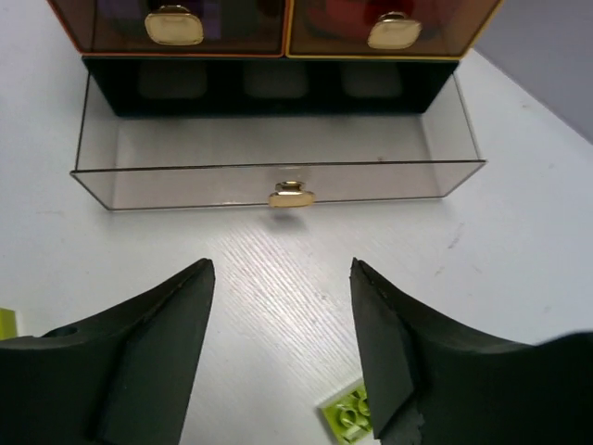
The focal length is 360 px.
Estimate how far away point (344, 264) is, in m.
0.337
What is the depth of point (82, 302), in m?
0.299
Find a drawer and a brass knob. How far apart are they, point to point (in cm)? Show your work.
Drawer: pixel (244, 28), depth ≈ 27.6 cm
Brass knob: pixel (291, 195), depth ≈ 29.9 cm
Difference in the image plane ≈ 13.1 cm
Depth difference = 29.9 − 27.6 = 2.3 cm
Straight-line distance = √(difference in the image plane² + depth difference²) = √(13.1² + 2.3²) = 13.3 cm
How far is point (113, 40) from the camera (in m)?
0.273
